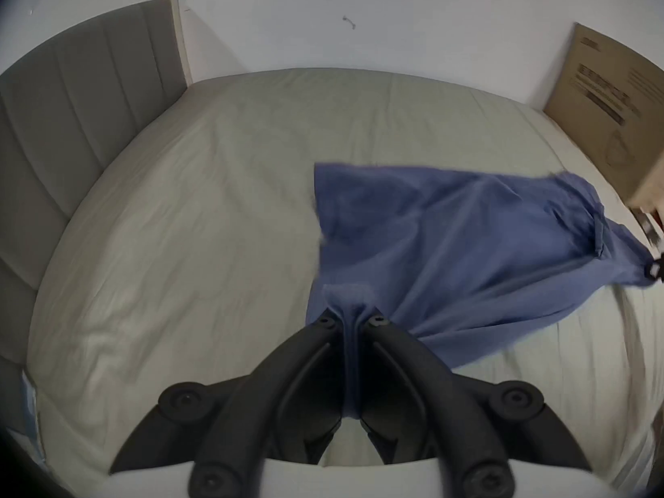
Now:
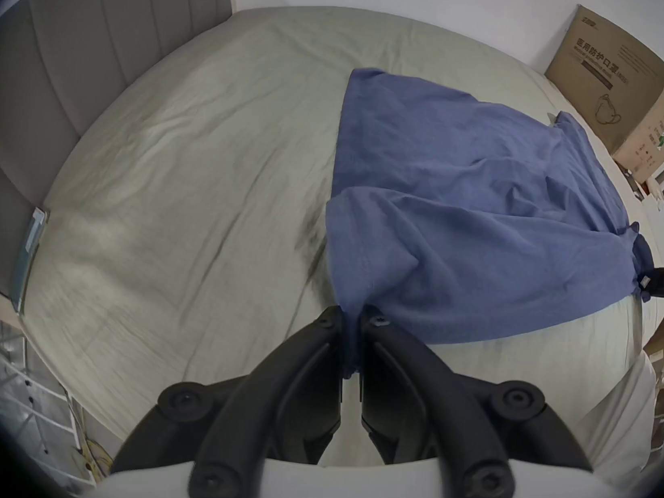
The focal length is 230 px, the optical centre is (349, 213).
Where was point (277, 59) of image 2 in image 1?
[199, 215]
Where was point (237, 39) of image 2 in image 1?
[168, 152]
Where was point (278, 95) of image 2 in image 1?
[193, 319]
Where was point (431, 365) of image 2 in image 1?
on the gripper
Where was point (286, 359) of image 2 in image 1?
on the gripper
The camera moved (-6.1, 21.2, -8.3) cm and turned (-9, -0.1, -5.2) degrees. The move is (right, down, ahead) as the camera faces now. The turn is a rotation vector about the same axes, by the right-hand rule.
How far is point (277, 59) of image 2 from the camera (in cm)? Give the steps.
Same point in image 1: (199, 215)
Lens distortion: too large to triangulate
Depth by eye ~ 32.7 cm
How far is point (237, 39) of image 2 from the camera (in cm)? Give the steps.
Same point in image 1: (168, 152)
Lens distortion: too large to triangulate
Depth by eye ~ 39.5 cm
